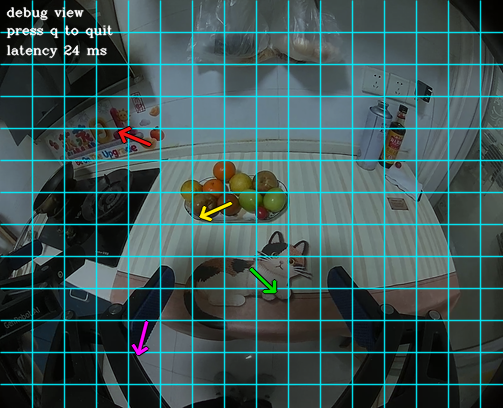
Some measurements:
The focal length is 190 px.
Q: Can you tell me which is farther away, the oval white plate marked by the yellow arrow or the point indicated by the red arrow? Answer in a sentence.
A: Depth comparison of the oval white plate marked by the yellow arrow and the point indicated by the red arrow: the farther is the point indicated by the red arrow.
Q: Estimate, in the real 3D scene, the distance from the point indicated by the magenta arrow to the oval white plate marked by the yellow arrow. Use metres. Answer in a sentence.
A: Going straight from the point indicated by the magenta arrow to the oval white plate marked by the yellow arrow covers 1.161 metres.
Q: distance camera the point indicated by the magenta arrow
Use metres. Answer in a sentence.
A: The range from the camera to the point indicated by the magenta arrow is 0.866 metres.
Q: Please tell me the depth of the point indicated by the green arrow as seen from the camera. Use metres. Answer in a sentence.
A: The estimated depth of the point indicated by the green arrow from the camera is 0.376 metres.
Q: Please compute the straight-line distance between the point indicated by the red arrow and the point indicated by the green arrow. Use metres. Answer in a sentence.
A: The vector from the point indicated by the red arrow to the point indicated by the green arrow has a length of 0.783 metres.
